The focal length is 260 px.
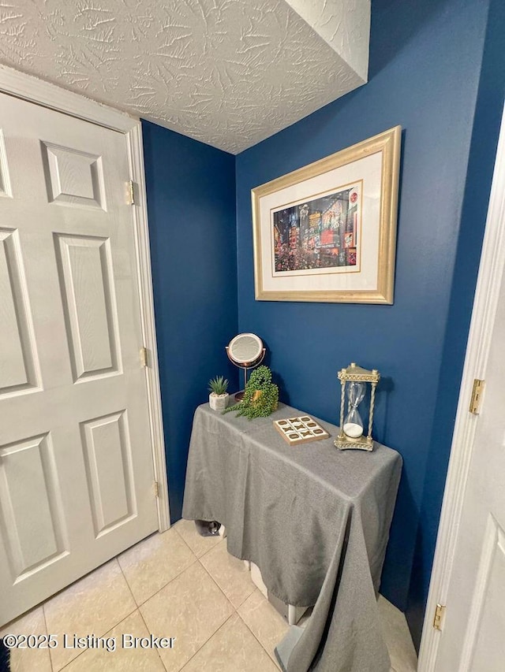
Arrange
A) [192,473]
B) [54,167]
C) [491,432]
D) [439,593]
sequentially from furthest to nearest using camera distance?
[192,473] > [54,167] > [439,593] > [491,432]

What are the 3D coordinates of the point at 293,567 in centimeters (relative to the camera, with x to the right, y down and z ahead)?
(16, 88, 101)

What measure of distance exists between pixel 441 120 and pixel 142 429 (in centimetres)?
181

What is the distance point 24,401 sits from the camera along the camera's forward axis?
1.08 m

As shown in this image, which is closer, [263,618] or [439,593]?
[439,593]

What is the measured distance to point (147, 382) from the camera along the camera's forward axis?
1.42m

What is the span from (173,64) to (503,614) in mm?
1781

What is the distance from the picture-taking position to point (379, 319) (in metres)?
1.10

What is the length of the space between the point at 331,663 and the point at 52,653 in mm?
1065

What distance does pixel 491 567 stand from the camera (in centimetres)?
63

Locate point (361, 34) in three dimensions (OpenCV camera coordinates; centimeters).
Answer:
(40, -110, 96)

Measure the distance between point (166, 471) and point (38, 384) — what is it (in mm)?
842

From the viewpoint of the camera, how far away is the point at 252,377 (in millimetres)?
1474

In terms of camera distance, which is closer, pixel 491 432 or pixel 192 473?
pixel 491 432

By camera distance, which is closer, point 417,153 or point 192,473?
point 417,153

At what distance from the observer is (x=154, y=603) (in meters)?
1.20

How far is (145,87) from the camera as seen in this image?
3.42ft

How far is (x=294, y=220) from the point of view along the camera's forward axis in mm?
1328

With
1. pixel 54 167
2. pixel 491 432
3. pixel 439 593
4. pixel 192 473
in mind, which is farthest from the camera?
pixel 192 473

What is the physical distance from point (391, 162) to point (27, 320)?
5.00 feet

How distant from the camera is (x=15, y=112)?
96cm

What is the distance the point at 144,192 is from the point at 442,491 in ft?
5.81

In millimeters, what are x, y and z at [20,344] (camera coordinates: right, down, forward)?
(-921, 35, 1053)
